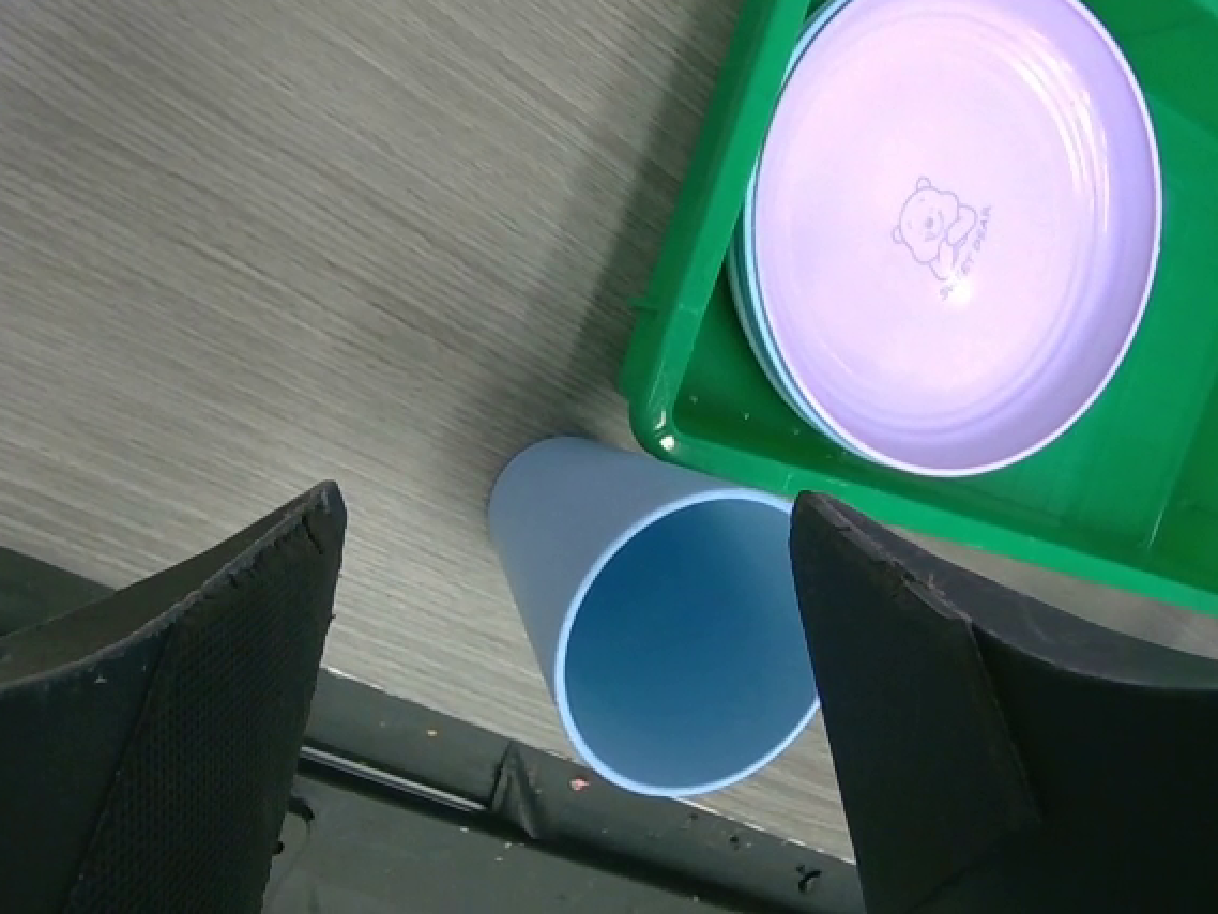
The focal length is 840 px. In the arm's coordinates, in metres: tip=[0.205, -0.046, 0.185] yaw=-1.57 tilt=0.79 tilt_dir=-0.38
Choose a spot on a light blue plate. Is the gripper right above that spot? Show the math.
Light blue plate: pixel (750, 292)
Going straight down, the gripper lands at: (413, 386)
Offset right in the picture ≈ 0.113 m
Offset up in the picture ≈ 0.034 m
Picture right, in the arm's axes = (cos(yaw), sin(yaw)) = (cos(-1.57), sin(-1.57)) = (0.001, -1.000)
Picture up, in the arm's axes = (-sin(yaw), cos(yaw)) = (1.000, 0.001)
Move = offset right × picture right + offset up × picture up = 0.113 × (0.001, -1.000) + 0.034 × (1.000, 0.001) = (0.034, -0.113) m
Target = tip + move = (0.205, -0.046) + (0.034, -0.113) = (0.239, -0.159) m
Distance to move = √(0.034² + (-0.113)²) = 0.118 m
Lined up (within 0.02 m)? 0.118 ≥ 0.02, so no
